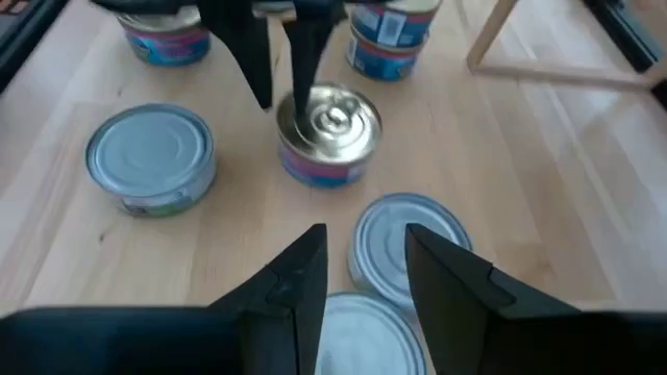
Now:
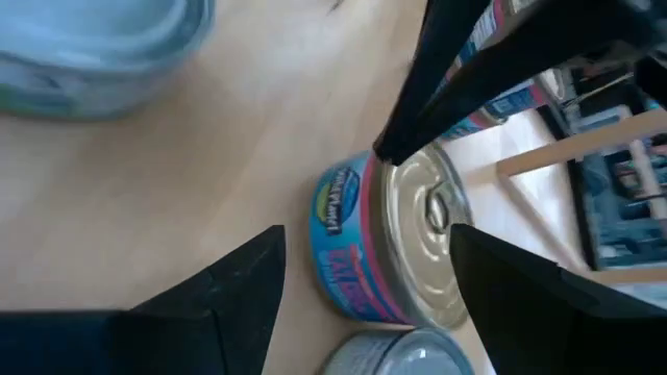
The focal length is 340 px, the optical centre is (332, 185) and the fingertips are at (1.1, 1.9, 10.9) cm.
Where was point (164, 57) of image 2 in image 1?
[204, 159]
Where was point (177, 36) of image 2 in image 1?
[204, 146]
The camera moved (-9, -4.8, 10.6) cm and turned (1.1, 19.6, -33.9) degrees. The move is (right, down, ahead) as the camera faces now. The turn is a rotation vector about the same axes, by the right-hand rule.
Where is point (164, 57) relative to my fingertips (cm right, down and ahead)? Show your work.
In image 1: (204, 159)
Lens distortion: small
With the camera's turn undone = (204, 159) rotated by (-1.1, -19.6, 33.9) degrees = (99, 42)
Parallax in x = 99 - 164 = -65 px
Pixels from centre = 99 - 332 = -233 px
Depth = (focal length * move right - pixels from centre * move ahead) / parallax = (340 * (-9) - (-233) * 10.6) / (-65) = (-3060 - (-2469.8)) / (-65) = -590.2 / (-65) = 9.1 cm
Right of the camera = (x - centre x) * depth / focal length = (164 - 332) * 9.1 / 340 = -4.5 cm
Down from the camera = (y - centre y) * depth / focal length = (57 - 185) * 9.1 / 340 = -3.4 cm
From the fingertips = (right, down, depth) - fingertips = (-4.5, -3.4, 9.1) - (1.1, 1.9, 10.9) = (-5.6, -5.3, -1.8) cm
Between the fingers? no
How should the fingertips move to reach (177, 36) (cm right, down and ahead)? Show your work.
In image 1: (204, 146)
Lens distortion: small
With the camera's turn undone = (204, 146) rotated by (-1.1, -19.6, 33.9) degrees = (109, 30)
Parallax in x = 109 - 177 = -68 px
Pixels from centre = 109 - 332 = -223 px
Depth = (focal length * move right - pixels from centre * move ahead) / parallax = (340 * (-9) - (-223) * 10.6) / (-68) = (-3060 - (-2363.8)) / (-68) = -696.2 / (-68) = 10.2 cm
Right of the camera = (x - centre x) * depth / focal length = (177 - 332) * 10.2 / 340 = -4.7 cm
Down from the camera = (y - centre y) * depth / focal length = (36 - 185) * 10.2 / 340 = -4.5 cm
From the fingertips = (right, down, depth) - fingertips = (-4.7, -4.5, 10.2) - (1.1, 1.9, 10.9) = (-5.8, -6.4, -0.7) cm
Between the fingers? no
